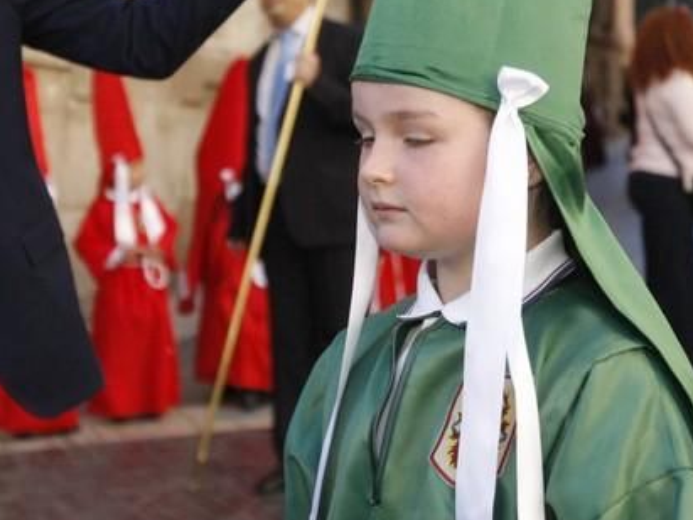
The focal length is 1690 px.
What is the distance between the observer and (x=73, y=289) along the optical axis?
10.9 feet

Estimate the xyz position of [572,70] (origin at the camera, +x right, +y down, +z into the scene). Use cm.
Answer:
(28, -24, 211)

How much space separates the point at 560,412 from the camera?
6.47 ft

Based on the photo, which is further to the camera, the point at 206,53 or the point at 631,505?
the point at 206,53

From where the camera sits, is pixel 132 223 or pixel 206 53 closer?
pixel 132 223

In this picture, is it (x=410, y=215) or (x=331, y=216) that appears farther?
(x=331, y=216)

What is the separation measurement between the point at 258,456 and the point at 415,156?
538 centimetres

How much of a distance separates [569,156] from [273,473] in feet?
15.4

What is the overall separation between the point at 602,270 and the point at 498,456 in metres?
0.25

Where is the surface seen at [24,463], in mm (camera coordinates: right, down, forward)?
(-1385, 874, 7316)

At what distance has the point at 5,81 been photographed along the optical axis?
10.3 feet

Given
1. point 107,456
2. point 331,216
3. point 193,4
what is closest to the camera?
point 193,4

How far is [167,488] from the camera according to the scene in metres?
6.76

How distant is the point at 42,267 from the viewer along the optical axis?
3.16 metres

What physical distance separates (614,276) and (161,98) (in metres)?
9.72

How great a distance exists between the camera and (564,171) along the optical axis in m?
2.08

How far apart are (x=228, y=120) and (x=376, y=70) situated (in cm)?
639

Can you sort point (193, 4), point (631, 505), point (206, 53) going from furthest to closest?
1. point (206, 53)
2. point (193, 4)
3. point (631, 505)

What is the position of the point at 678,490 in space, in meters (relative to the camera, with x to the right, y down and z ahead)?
(0.37, 0.26, 1.89)

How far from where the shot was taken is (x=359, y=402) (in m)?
2.24

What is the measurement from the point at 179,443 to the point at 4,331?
4.77m

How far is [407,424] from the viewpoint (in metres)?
2.13

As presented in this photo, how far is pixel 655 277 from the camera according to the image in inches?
323
